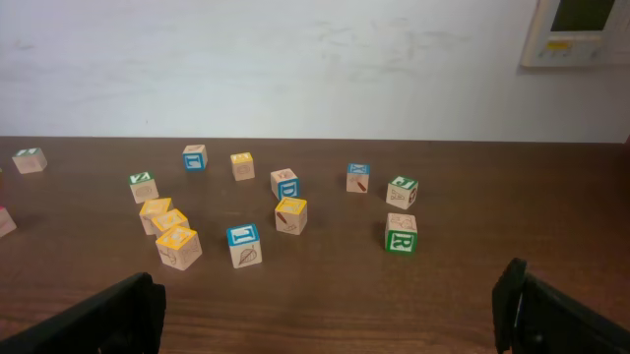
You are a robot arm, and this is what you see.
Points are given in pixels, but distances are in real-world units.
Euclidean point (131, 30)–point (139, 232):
369 millimeters
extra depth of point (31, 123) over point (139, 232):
253 millimeters
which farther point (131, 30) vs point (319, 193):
point (131, 30)
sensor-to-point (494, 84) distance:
567 millimeters
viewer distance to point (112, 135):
645 millimeters
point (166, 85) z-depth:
589 millimeters
